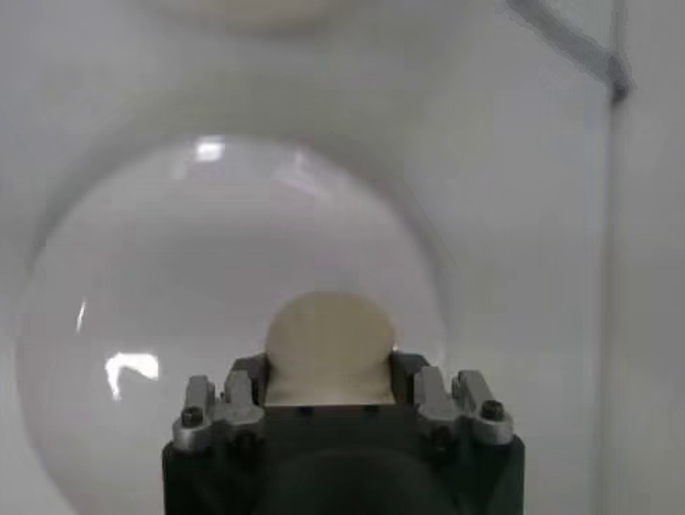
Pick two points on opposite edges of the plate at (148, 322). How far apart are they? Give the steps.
Physical size ≈ 30.9 cm
Opposite edges: (22, 401), (391, 207)
Size in pixels = sqrt((391 - 22)^2 + (401 - 207)^2) = 417 px
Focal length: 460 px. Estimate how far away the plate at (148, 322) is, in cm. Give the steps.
Depth = focal length * physical size / size in pixels = 460 * 30.9 / 417 = 34.1 cm
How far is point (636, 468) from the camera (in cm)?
39.8
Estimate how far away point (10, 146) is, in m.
0.350
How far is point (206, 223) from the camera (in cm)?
35.6
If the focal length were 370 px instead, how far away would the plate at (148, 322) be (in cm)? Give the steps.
Depth = focal length * physical size / size in pixels = 370 * 30.9 / 417 = 27.4 cm
